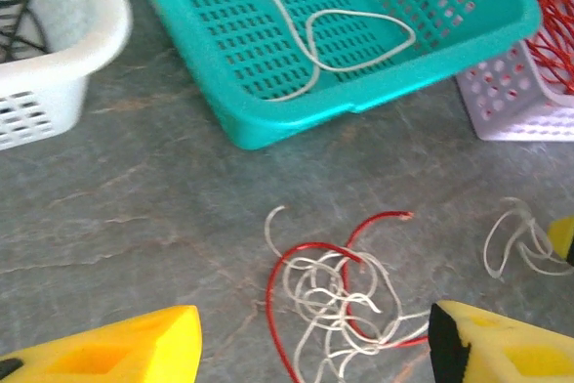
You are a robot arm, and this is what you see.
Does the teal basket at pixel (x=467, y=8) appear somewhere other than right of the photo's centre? No
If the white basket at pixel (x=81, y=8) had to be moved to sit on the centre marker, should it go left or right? Right
